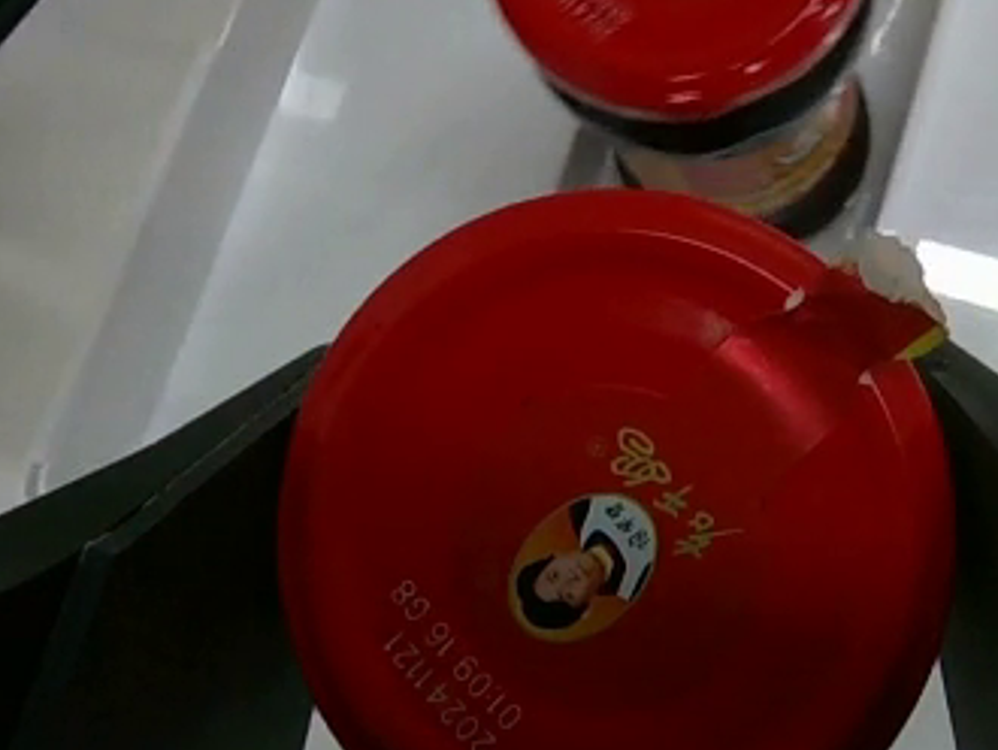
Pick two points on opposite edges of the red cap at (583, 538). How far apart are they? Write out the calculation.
Real size ≈ 5.9 cm
Edges: (282, 538), (951, 538)
Size in pixels = 951 - 282 = 669 px
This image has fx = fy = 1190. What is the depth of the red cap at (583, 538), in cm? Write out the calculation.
Distance = focal length · real size / size in pixels = 1190 · 5.9 / 669 = 10.5 cm
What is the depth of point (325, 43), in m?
0.355
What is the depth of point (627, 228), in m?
0.108
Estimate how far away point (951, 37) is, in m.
0.326
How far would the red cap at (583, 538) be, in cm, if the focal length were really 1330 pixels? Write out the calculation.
Distance = focal length · real size / size in pixels = 1330 · 5.9 / 669 = 11.7 cm
